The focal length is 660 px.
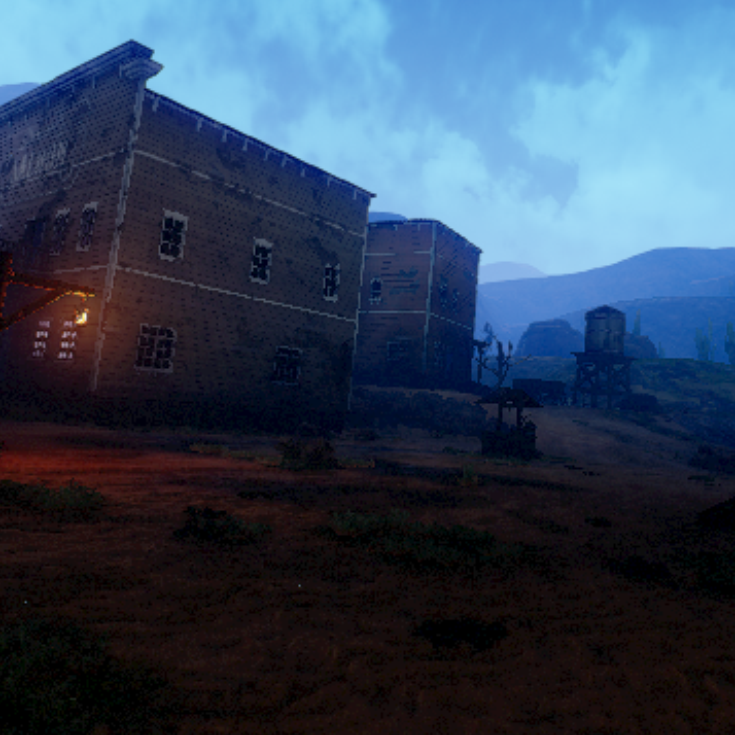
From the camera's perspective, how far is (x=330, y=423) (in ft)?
96.7

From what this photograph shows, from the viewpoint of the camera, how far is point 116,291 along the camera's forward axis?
21.4m

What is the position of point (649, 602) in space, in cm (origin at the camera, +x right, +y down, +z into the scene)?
(232, 188, 559)

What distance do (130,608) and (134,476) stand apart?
21.3ft

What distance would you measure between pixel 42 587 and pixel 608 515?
27.1ft

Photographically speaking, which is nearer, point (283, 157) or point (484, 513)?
point (484, 513)

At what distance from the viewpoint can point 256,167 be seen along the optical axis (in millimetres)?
25400

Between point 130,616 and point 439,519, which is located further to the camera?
point 439,519

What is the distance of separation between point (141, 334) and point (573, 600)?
19.1 m

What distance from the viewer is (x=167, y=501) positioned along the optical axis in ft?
29.0

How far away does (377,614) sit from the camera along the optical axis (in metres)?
4.96

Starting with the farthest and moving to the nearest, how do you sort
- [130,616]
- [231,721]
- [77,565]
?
[77,565] > [130,616] > [231,721]

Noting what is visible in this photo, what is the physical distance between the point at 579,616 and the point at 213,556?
3.15 m

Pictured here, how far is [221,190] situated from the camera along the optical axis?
79.5 feet

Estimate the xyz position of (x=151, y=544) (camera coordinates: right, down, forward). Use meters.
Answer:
(-2.00, 1.60, 6.47)

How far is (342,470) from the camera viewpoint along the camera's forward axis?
44.7 ft

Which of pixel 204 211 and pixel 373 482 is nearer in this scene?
pixel 373 482

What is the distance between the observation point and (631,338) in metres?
65.6

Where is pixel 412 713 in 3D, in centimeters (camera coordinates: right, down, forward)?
(23, 168, 350)

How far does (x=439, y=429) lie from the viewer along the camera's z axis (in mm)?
33023

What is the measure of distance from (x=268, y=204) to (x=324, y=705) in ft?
79.5

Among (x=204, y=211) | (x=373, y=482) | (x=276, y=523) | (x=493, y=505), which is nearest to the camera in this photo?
(x=276, y=523)

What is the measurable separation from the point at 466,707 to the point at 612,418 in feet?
128
